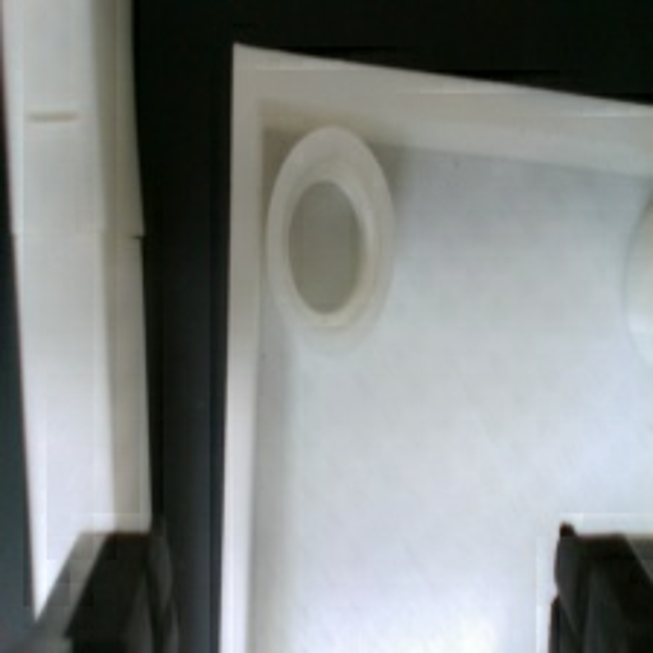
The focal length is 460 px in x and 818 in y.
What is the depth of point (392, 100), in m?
0.133
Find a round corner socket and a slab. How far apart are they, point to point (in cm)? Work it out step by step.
Round corner socket: pixel (330, 228), depth ≈ 13.2 cm
Slab: pixel (467, 409), depth ≈ 13.9 cm
Difference in the image plane ≈ 5.1 cm
Depth difference = 13.9 − 13.2 = 0.7 cm
Distance = √(difference in the image plane² + depth difference²) = √(5.1² + 0.7²) = 5.1 cm
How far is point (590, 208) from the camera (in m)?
0.139
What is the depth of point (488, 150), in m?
0.136
